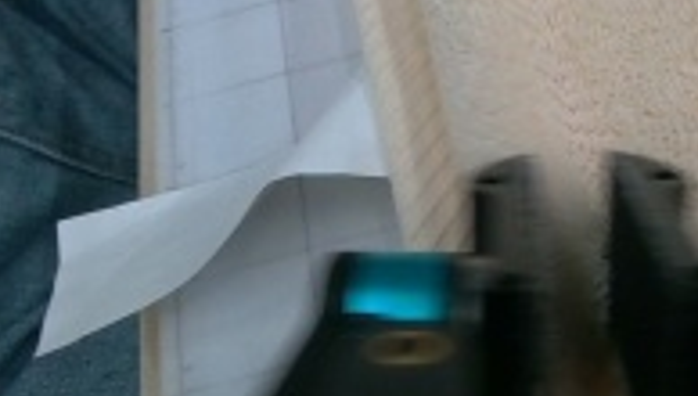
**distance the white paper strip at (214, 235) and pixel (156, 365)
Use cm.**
2.3 cm

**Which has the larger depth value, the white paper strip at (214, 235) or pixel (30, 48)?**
Pixel (30, 48)

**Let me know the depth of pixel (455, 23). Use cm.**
16.3 cm

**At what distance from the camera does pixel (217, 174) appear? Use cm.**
14.7 cm

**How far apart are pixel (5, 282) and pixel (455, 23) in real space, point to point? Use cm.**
15.7 cm

